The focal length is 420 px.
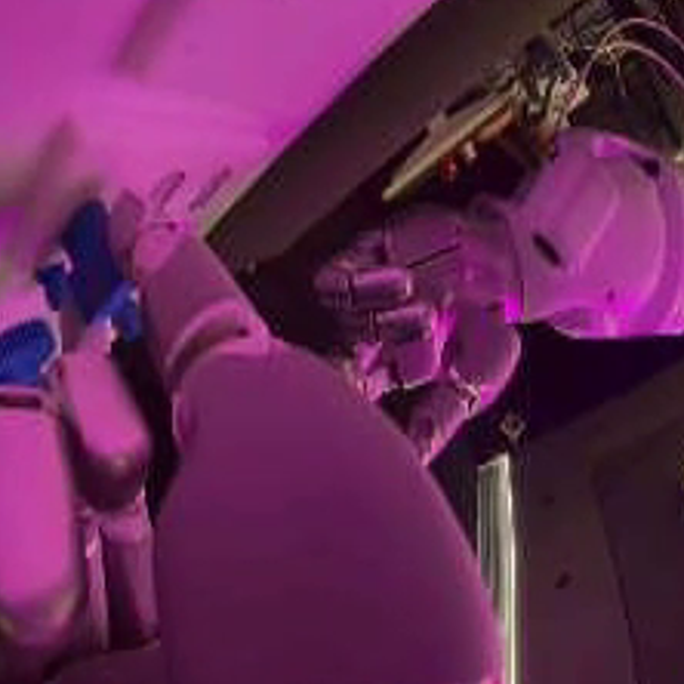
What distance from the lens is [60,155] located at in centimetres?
8.5

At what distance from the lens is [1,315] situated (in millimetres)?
124

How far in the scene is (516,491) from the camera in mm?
2739

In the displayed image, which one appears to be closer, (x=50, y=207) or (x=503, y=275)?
(x=50, y=207)

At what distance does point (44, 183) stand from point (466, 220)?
0.252m

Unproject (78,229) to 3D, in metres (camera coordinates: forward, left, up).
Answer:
(0.108, 0.078, 0.031)

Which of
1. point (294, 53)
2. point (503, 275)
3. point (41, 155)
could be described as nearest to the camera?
point (41, 155)

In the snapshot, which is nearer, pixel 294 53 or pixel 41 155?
pixel 41 155

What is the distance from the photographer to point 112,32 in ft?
0.233

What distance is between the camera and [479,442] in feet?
10.424

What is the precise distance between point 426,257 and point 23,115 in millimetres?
240

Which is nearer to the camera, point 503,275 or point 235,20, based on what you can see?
point 235,20

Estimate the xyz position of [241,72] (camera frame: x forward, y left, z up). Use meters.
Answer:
(0.118, 0.026, 0.067)

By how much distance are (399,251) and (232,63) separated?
0.180 meters

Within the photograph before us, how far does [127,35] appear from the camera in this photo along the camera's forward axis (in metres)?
0.075

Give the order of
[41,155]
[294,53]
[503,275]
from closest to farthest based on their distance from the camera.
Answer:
[41,155] → [294,53] → [503,275]

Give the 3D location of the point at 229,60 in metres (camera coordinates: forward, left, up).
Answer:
(0.107, 0.027, 0.065)

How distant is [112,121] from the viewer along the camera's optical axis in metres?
0.092

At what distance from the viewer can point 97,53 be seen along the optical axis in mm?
72

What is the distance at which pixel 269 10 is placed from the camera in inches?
3.98

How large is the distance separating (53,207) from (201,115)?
0.176 ft

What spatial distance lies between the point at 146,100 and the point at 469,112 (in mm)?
1579

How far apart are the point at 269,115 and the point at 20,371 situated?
0.481 ft
